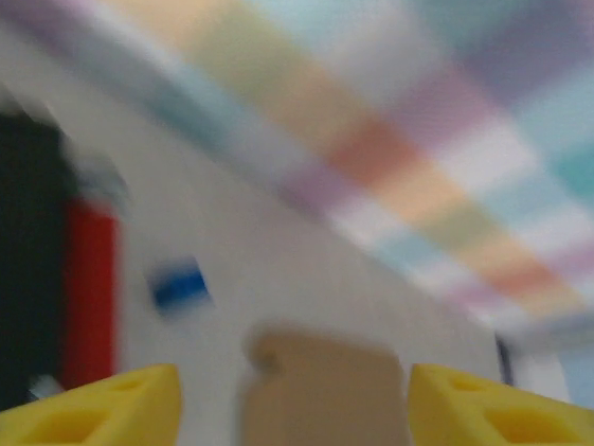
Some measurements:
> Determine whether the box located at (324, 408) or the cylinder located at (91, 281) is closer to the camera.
the cylinder
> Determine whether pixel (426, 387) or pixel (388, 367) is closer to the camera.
pixel (426, 387)
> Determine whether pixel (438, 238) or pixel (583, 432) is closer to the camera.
pixel (583, 432)
